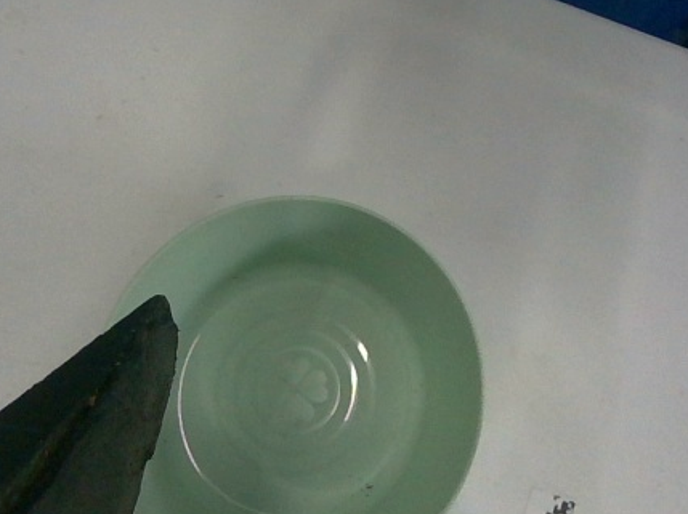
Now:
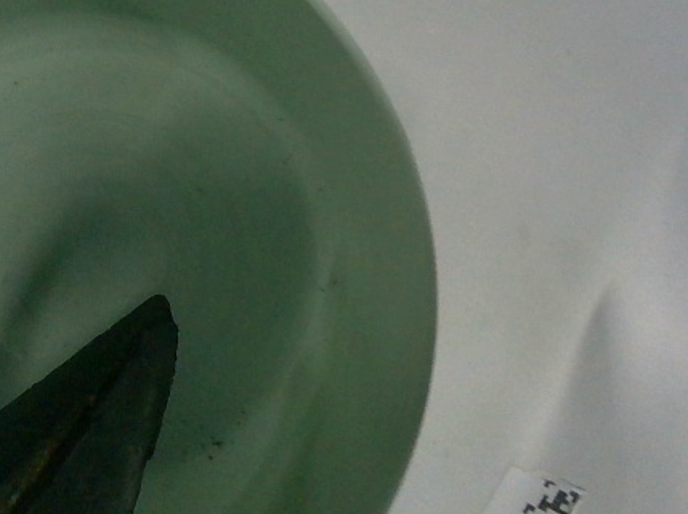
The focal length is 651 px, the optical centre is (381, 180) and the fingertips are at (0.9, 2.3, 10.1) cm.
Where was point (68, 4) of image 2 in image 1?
[286, 258]
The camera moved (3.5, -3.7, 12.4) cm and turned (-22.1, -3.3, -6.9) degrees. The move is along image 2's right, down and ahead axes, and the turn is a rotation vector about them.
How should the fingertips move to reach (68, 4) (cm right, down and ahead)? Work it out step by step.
Match in image 1: (286, 258)
Lens distortion: small
Corrected for the turn = (286, 258) rotated by (22.1, 3.3, 6.9) degrees = (329, -7)
Parallax in x = 329 − 68 = 261 px
Pixels from centre = 329 − 381 = -52 px
Depth = (focal length × move right − pixels from centre × move ahead) / parallax = (651 × 3.5 − (-52) × 12.4) / 261 = (2278.5 − (-644.8)) / 261 = 2923.3 / 261 = 11.2 cm
Right of the camera = (x − centre x) × depth / focal length = (68 − 381) × 11.2 / 651 = -5.4 cm
Down from the camera = (y − centre y) × depth / focal length = (4 − 180) × 11.2 / 651 = -3.0 cm
Offset = (right, down, depth) − fingertips = (-5.4, -3.0, 11.2) − (0.9, 2.3, 10.1) = (-6.3, -5.3, 1.1) cm
Would the fingertips close on that exact spot? no
